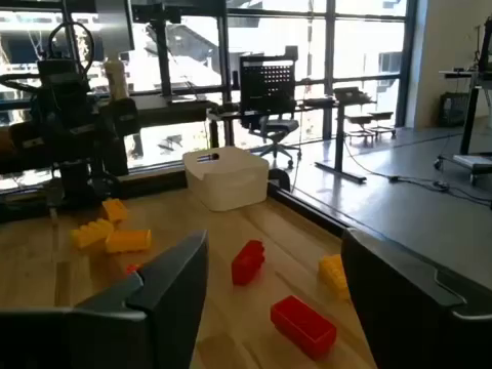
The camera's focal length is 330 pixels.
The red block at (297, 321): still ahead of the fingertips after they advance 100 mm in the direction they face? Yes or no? Yes
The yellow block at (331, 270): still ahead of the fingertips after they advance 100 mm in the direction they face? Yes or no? Yes
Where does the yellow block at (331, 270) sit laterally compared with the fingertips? Right: 9.4 cm
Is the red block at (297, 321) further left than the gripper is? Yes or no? No
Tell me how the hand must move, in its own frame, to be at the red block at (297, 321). Right: 3.9 cm, down: 19.1 cm and forward: 17.0 cm
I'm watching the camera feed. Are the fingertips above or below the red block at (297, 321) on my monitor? Above
